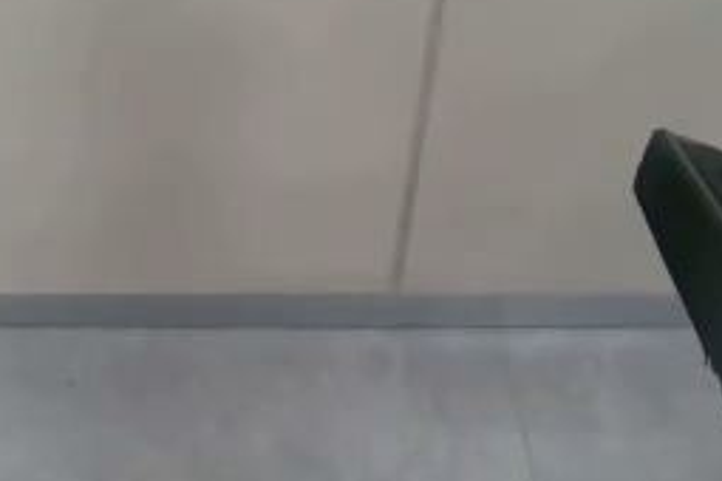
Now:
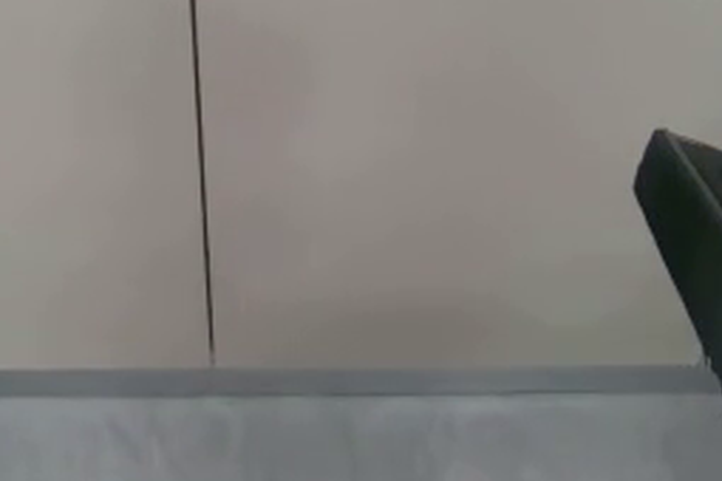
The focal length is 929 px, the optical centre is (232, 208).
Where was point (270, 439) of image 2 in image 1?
[432, 365]
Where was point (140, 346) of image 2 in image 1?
[331, 269]
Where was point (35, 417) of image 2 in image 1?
[209, 344]
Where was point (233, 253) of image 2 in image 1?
[437, 176]
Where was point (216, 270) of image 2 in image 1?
[418, 192]
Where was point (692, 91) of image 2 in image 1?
out of view
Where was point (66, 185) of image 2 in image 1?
[299, 106]
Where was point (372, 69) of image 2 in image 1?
out of view
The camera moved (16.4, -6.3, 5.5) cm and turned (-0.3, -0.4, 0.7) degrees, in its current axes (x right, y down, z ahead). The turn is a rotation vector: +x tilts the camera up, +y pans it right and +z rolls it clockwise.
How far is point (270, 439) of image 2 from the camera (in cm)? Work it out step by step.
Match in image 1: (432, 365)
Lens distortion: small
Without the rotation = (432, 365) rotated by (0.3, 0.4, -0.7) degrees = (440, 358)
Shift in x = 440 - 270 = 170 px
Pixels from centre = 440 - 232 = 208 px
Depth = (focal length * move right - pixels from centre * move ahead) / shift = (929 * 16.4 - 208 * 5.5) / 170 = (15235.6 - 1144) / 170 = 14091.6 / 170 = 82.9 cm
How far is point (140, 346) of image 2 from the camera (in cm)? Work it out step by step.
Match in image 1: (331, 269)
Lens distortion: small
Without the rotation = (331, 269) rotated by (0.3, 0.4, -0.7) degrees = (338, 263)
Shift in x = 338 - 140 = 198 px
Pixels from centre = 338 - 232 = 106 px
Depth = (focal length * move right - pixels from centre * move ahead) / shift = (929 * 16.4 - 106 * 5.5) / 198 = (15235.6 - 583) / 198 = 14652.6 / 198 = 74.0 cm
